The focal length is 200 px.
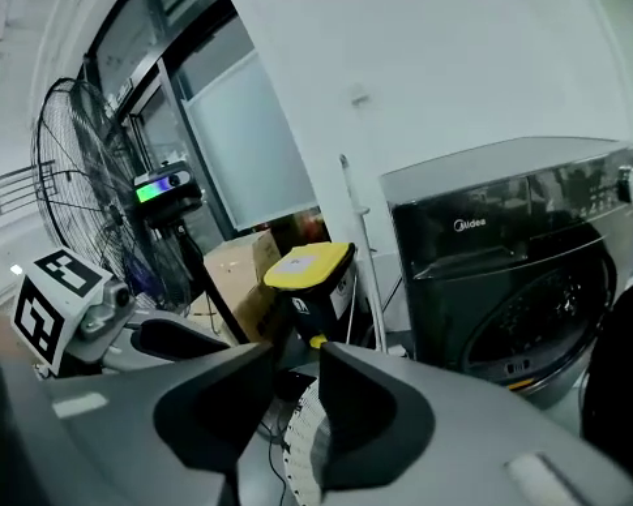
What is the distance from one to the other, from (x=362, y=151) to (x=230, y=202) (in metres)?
1.193

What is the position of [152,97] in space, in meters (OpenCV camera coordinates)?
(-1.602, -1.571, 1.248)

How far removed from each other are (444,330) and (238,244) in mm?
1218

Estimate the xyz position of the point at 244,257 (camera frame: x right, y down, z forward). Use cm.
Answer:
(-43.7, 2.9, 115.3)

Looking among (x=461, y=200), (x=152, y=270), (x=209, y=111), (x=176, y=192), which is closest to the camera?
(x=461, y=200)

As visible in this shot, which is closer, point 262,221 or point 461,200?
point 461,200

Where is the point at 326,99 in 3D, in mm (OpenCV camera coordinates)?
(65, -737, 809)

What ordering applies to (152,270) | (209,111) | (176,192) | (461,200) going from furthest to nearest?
(152,270) > (209,111) > (176,192) > (461,200)

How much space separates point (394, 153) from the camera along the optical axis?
854 mm

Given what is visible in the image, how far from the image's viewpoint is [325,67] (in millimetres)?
733

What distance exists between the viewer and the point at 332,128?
0.868 m

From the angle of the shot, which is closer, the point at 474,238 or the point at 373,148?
the point at 474,238

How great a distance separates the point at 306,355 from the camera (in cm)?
110.8

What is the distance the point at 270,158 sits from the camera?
1.328m

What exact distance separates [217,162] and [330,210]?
111.3cm

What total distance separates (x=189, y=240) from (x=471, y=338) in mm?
756

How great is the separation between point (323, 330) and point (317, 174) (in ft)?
2.678

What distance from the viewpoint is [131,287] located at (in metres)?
1.933

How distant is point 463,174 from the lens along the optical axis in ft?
0.950

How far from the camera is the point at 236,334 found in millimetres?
666

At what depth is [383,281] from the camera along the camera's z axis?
92.1cm

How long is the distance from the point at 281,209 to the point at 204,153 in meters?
0.851
